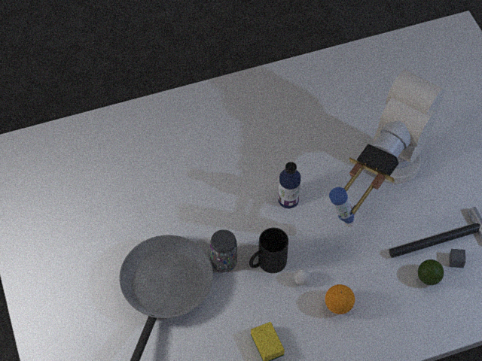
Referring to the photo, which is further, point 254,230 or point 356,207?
point 254,230

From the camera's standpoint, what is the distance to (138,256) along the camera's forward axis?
2531mm

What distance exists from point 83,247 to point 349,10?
1.766m

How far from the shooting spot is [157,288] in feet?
8.204

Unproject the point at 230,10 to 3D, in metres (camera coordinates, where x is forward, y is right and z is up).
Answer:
(3.861, -0.043, 0.679)

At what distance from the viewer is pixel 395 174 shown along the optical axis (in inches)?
104.59

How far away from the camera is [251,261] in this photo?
2465mm

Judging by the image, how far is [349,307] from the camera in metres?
2.423

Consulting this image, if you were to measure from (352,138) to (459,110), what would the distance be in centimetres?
33.3

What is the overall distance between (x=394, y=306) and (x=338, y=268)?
17.6cm

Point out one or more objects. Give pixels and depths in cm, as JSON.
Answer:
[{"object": "sponge", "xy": [267, 341], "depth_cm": 238.9}, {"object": "cube", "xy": [457, 258], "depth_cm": 251.3}]

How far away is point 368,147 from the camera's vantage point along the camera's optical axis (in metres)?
2.484

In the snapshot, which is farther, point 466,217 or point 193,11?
point 193,11

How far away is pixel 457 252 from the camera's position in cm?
252.2

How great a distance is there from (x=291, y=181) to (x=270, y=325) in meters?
0.383

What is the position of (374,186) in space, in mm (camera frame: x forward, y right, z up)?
(2440, 336, -16)

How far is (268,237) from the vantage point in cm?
251.1

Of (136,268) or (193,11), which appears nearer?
(136,268)
